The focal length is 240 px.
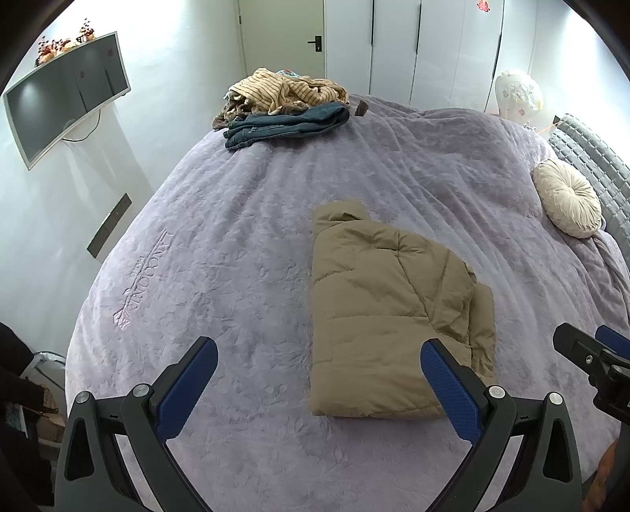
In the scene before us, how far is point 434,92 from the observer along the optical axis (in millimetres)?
1525

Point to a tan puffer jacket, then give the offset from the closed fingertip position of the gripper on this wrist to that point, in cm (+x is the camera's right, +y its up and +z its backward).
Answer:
(389, 315), offset (9.5, -2.6, -17.5)

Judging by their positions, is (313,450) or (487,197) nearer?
(313,450)

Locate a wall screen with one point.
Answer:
(63, 98)

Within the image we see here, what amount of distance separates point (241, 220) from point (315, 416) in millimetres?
438

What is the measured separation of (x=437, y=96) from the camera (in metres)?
1.54

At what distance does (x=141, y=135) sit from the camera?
106.5cm

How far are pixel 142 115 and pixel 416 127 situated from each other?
1562 mm

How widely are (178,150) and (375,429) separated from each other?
1.98 meters

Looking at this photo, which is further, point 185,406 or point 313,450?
point 313,450

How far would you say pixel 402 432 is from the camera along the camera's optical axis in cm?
29.4

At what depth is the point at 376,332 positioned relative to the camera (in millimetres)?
293

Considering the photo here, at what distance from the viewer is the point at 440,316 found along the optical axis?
0.30 meters

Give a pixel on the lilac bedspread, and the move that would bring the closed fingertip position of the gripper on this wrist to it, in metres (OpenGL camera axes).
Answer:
(236,244), offset (-0.172, 0.086, -0.367)

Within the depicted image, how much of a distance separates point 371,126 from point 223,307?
2.536ft

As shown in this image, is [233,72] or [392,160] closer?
[392,160]

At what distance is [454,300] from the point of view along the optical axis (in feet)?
1.00

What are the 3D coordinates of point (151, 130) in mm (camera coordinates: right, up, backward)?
(-1094, 919, -1136)

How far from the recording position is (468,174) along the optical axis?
63.6 centimetres

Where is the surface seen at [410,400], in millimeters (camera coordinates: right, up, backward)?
(109, -153, -240)
